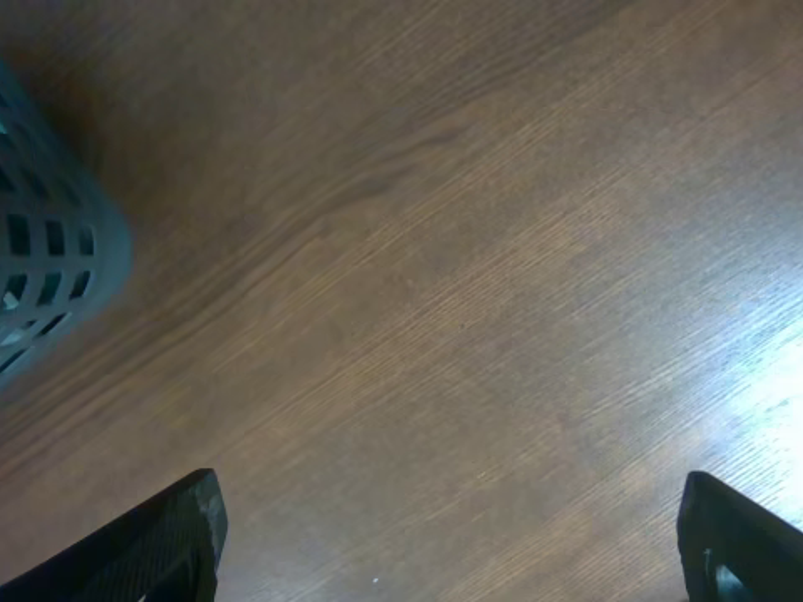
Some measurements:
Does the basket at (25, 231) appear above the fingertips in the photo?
yes
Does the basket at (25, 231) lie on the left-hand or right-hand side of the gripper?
left
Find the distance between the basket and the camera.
~246 millimetres
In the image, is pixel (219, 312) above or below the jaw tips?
above
